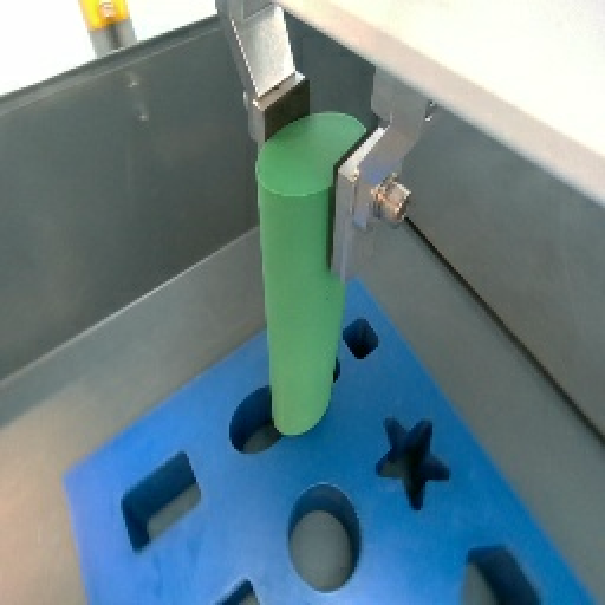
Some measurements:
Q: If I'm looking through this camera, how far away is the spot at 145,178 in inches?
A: 12.3
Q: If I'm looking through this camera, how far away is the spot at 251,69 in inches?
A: 4.7
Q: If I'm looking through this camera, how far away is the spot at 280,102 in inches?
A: 4.9
